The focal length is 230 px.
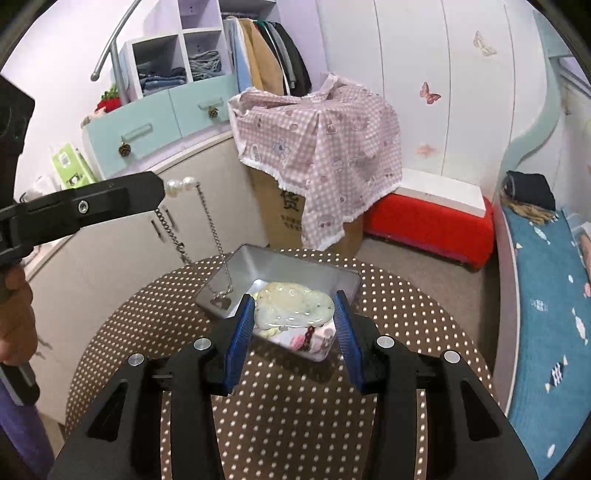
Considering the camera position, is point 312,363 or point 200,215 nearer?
point 312,363

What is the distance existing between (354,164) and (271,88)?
2.014 feet

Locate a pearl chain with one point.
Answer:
(212, 229)

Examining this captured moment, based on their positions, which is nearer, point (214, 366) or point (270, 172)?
point (214, 366)

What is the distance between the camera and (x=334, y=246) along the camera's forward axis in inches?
42.54

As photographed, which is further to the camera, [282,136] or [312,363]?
[282,136]

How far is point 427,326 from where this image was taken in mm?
214

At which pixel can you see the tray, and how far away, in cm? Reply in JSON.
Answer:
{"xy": [280, 264], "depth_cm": 25.7}

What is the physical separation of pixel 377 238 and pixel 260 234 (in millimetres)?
734

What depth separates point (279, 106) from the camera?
0.961 m

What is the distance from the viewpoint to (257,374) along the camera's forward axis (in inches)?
8.32

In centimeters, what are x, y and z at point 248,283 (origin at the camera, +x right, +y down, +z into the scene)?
(-5.6, 4.8, 29.3)

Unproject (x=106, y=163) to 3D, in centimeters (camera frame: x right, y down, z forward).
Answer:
(-69.2, -30.9, 60.3)

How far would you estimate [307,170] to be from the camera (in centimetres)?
78.6

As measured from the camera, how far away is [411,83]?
0.914m

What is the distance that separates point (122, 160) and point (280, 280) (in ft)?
2.708

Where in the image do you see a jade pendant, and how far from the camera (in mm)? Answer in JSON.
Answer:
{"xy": [293, 306], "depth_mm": 129}

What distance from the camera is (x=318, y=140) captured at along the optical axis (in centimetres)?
70.7

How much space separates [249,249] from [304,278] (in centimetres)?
7.3

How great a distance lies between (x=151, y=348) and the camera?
9.60 inches
